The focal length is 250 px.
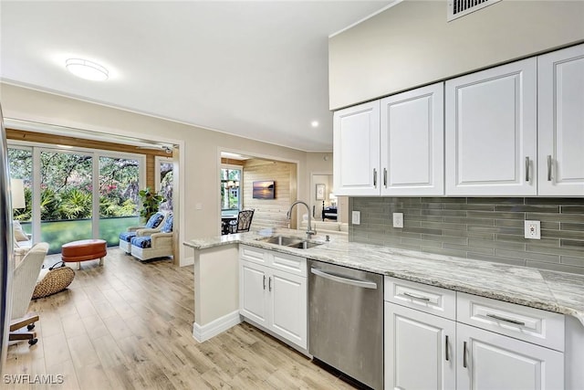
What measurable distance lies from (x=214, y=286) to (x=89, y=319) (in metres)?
1.56

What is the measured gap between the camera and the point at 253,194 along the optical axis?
29.9 feet

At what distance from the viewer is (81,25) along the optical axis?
2.00m

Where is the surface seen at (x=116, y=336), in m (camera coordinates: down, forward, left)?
(1.36, 2.39, 1.69)

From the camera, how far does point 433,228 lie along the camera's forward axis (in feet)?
6.34

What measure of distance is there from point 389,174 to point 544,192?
821mm

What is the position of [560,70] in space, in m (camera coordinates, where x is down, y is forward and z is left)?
(-0.63, 1.27, -1.37)

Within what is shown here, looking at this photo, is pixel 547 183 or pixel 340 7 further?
pixel 340 7

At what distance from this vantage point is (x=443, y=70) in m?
1.59

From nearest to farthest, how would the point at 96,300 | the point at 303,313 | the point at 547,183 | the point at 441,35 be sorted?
the point at 547,183 < the point at 441,35 < the point at 303,313 < the point at 96,300

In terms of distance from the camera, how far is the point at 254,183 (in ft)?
29.8

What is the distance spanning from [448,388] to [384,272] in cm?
67

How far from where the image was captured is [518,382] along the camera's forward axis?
1.16 meters

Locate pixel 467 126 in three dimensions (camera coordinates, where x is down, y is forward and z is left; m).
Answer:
(-0.42, 1.53, -1.08)

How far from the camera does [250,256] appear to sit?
8.03ft

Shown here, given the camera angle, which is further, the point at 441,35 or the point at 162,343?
the point at 162,343

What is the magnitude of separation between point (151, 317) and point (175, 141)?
2967 millimetres

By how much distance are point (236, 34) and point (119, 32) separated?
989 millimetres

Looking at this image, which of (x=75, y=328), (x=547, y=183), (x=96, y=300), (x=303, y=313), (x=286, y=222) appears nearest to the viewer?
(x=547, y=183)

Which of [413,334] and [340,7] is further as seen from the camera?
[340,7]

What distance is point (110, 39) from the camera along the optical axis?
218 cm

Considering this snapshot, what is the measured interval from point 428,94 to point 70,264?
6251 millimetres

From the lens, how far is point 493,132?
145 cm
